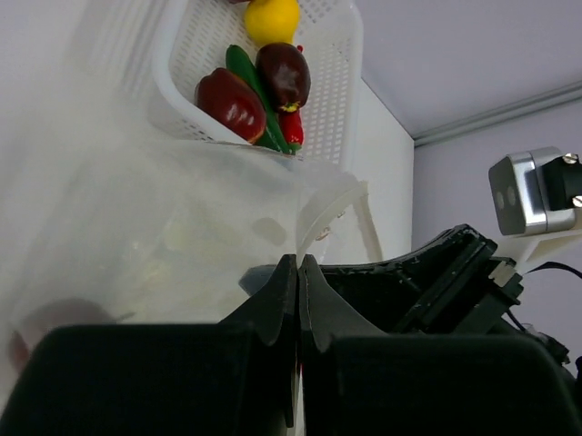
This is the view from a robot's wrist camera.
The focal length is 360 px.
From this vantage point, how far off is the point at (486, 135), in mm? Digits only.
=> 816
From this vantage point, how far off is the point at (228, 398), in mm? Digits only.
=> 32
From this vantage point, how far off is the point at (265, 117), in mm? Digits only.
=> 395
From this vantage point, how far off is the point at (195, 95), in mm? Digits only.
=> 383
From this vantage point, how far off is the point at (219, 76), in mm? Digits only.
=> 369
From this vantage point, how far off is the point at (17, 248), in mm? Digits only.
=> 273
